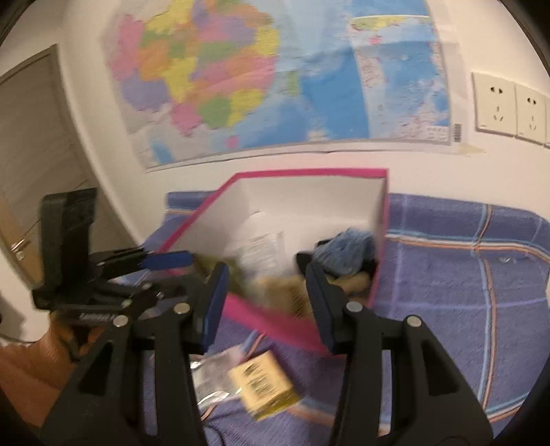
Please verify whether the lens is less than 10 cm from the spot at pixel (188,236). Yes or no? no
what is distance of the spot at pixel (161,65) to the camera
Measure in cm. 32.2 cm
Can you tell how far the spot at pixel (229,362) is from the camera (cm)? 24.4 cm
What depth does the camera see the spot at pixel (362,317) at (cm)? 6.7 cm
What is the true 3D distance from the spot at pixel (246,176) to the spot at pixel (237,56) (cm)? 22.2 cm
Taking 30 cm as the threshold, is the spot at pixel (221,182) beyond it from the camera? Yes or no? yes
